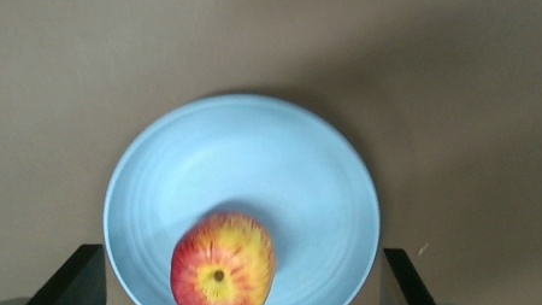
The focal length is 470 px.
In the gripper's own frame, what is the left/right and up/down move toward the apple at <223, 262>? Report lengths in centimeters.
2.3 centimeters left / 5.7 centimeters down.

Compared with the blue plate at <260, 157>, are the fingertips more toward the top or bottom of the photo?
Bottom.

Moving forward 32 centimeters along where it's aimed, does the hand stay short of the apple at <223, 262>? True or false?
False.

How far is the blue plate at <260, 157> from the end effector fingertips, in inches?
About 7.2 inches.

